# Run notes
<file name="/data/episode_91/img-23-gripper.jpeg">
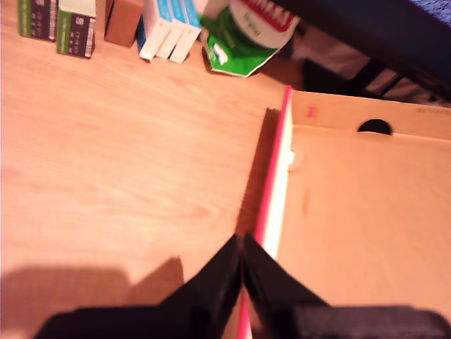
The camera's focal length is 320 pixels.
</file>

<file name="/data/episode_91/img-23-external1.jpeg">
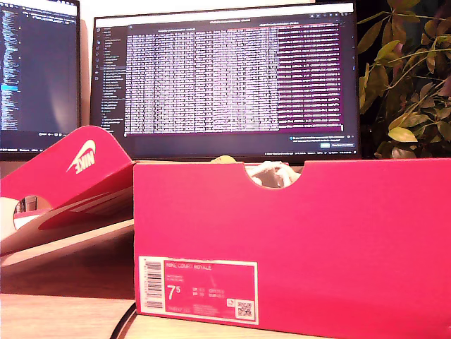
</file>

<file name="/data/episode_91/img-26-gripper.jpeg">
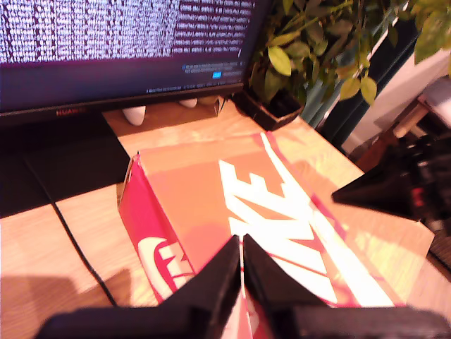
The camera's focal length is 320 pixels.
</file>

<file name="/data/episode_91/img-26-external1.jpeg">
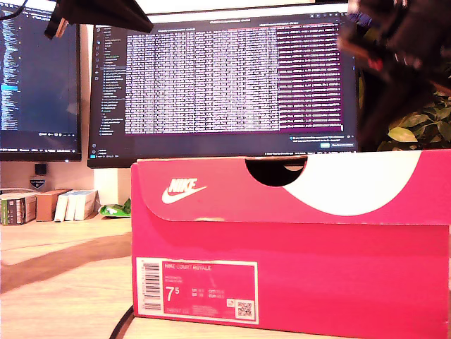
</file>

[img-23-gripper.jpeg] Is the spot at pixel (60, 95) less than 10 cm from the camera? Nope.
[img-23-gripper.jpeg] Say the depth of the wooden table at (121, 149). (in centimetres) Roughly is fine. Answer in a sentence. The wooden table at (121, 149) is at a depth of 29 cm.
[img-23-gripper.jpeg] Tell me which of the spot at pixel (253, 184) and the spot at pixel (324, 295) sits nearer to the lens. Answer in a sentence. Of the spot at pixel (253, 184) and the spot at pixel (324, 295), the lower depth value goes to the spot at pixel (324, 295).
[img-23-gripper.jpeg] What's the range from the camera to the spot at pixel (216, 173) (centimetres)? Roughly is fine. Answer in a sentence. The spot at pixel (216, 173) sits 33 cm from the camera.
